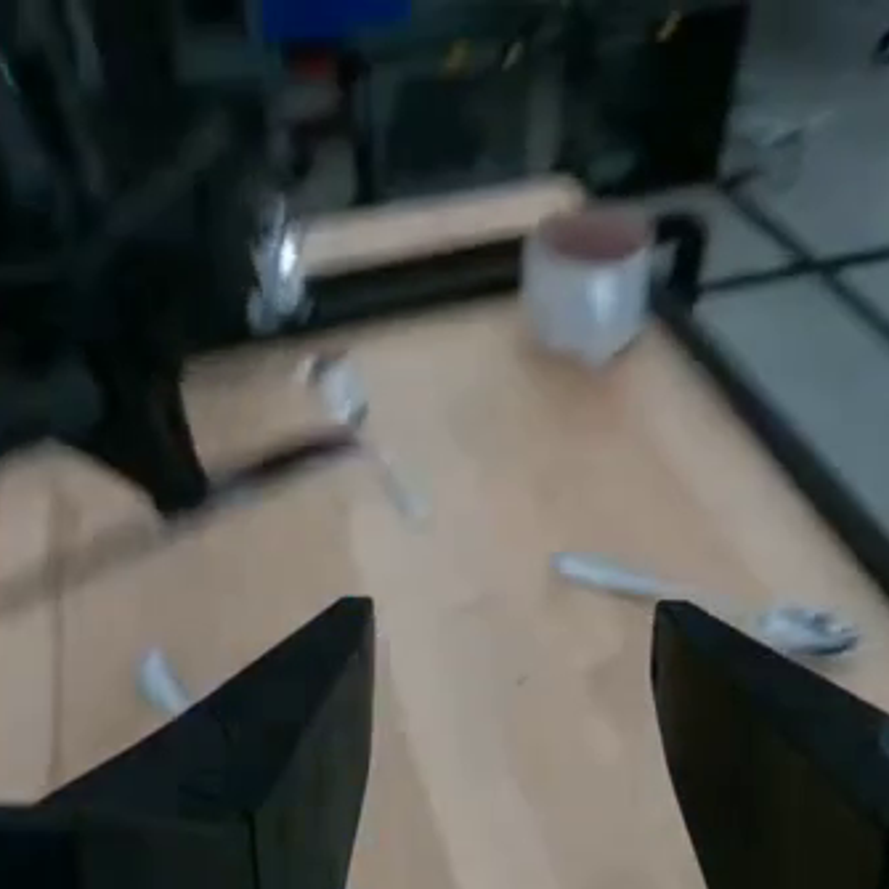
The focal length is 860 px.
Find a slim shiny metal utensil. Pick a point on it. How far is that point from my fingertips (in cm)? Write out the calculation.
Where the fingertips would meet: pixel (519, 628), depth ≈ 10.9 cm
Slim shiny metal utensil: pixel (794, 627), depth ≈ 48.9 cm
Forward = object depth − fingertip depth = 48.9 − 10.9 = 38.0 cm
Right of the fingertips ≈ 19.5 cm
Down from the fingertips ≈ 6.5 cm
Total distance = √(forward² + right² + down²) = √(38.0² + 19.5² + 6.5²) = 43.2 cm
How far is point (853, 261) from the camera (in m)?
2.364
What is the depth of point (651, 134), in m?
2.535
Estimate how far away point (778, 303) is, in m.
2.226
